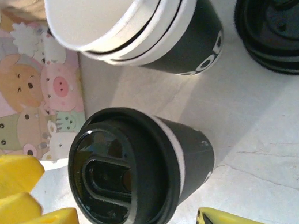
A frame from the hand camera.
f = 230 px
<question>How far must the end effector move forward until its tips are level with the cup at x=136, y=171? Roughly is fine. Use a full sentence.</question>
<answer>Along the gripper's pointing direction, the cup at x=136, y=171 lies ahead of the fingertips by 4cm.</answer>
